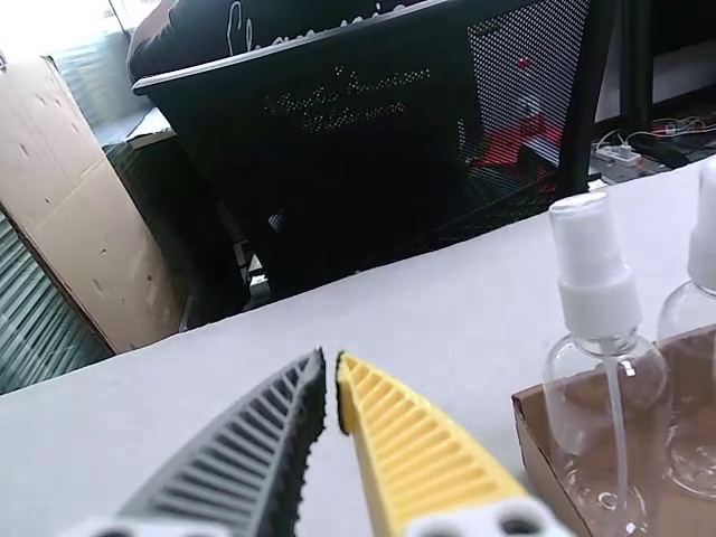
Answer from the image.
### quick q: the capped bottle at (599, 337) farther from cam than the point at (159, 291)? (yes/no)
no

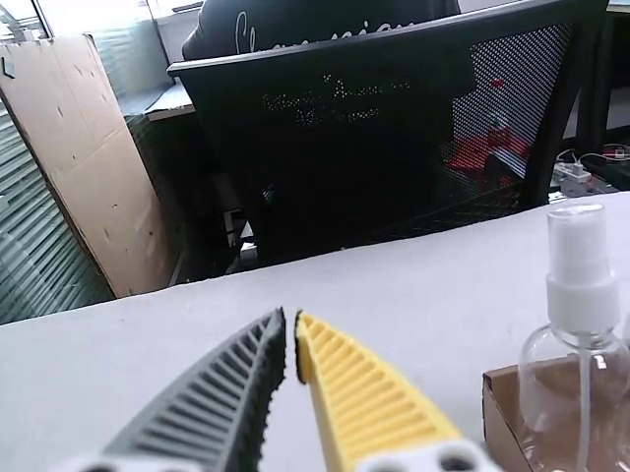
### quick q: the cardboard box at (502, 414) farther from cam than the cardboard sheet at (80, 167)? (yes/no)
no

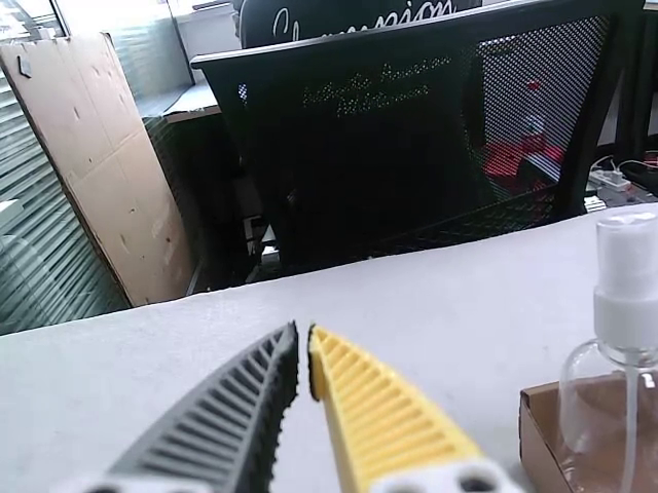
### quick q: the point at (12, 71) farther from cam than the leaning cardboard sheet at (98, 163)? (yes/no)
no

